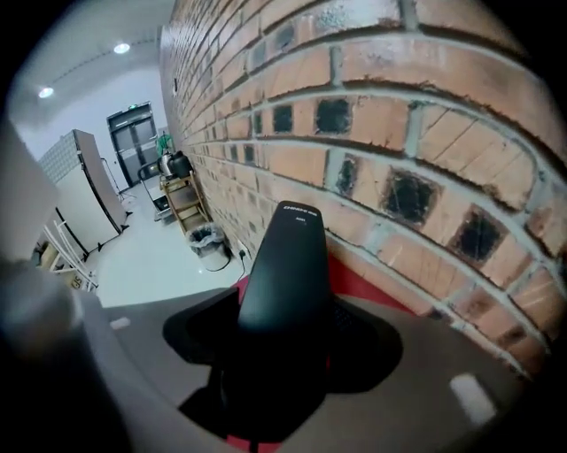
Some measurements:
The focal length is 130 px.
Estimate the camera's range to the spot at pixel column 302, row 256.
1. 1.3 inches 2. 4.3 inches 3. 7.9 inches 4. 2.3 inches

2

